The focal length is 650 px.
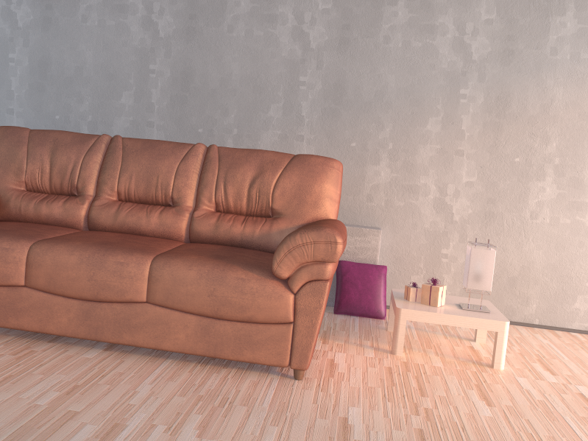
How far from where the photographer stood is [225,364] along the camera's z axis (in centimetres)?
287

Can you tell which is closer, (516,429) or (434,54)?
(516,429)

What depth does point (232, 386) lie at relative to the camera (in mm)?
2596

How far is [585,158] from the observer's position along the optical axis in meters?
4.23

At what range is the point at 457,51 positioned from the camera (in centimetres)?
426

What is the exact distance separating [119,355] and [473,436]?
4.85 ft

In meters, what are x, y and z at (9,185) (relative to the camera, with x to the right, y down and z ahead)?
(-1.57, -0.19, 3.52)

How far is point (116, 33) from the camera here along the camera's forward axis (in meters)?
4.47

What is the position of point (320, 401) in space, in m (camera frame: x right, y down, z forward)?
(0.10, 0.70, 2.55)

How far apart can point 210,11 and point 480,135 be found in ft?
6.51

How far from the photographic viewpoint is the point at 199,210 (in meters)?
3.40

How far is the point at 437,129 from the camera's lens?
431 cm

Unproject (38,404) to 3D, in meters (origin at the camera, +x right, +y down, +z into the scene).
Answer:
(-0.87, 0.63, 2.21)

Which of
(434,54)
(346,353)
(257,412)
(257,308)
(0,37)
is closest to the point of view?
(257,412)

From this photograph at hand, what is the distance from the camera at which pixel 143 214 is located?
337cm

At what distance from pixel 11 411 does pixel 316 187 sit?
6.01 feet

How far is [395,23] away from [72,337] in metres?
2.84

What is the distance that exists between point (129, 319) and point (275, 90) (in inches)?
84.4

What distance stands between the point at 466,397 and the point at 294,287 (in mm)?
858

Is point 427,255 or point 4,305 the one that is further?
point 427,255

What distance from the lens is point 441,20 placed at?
4.25m

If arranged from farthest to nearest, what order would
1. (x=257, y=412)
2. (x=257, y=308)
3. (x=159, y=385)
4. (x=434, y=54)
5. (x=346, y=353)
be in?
(x=434, y=54) → (x=346, y=353) → (x=257, y=308) → (x=159, y=385) → (x=257, y=412)
